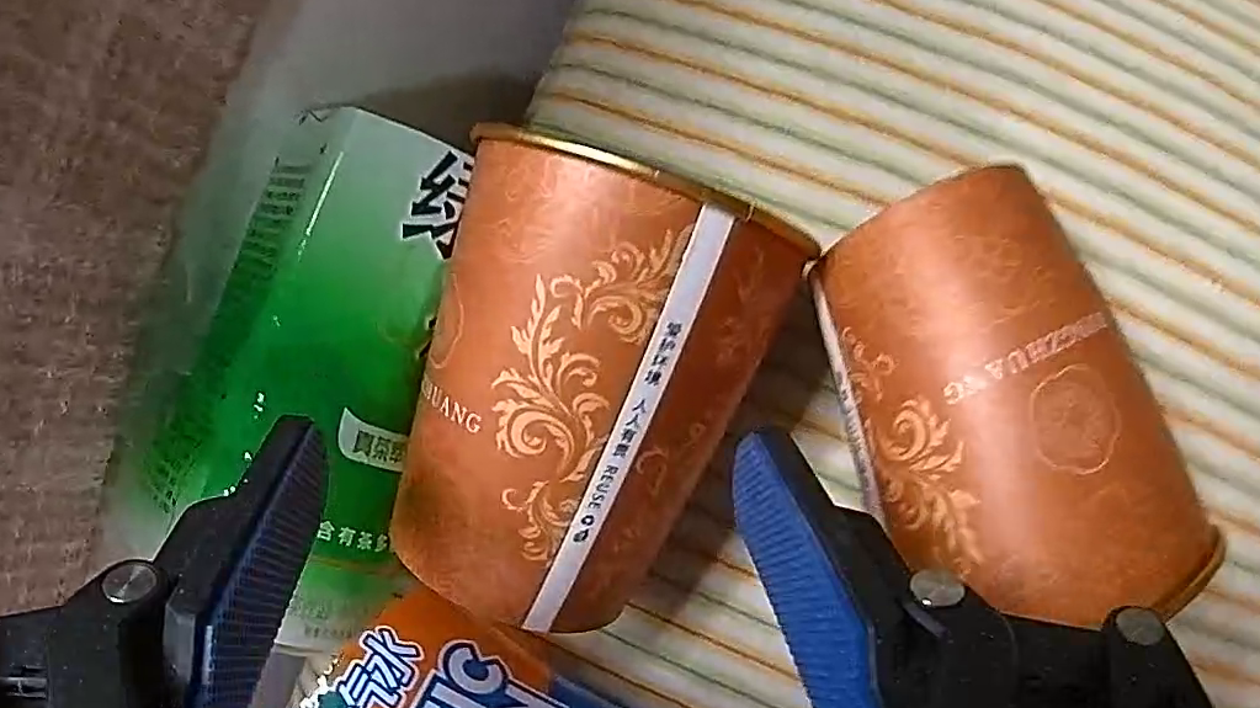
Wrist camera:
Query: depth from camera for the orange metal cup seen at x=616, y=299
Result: 4.3 inches.
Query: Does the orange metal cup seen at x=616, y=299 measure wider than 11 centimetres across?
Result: Nope.
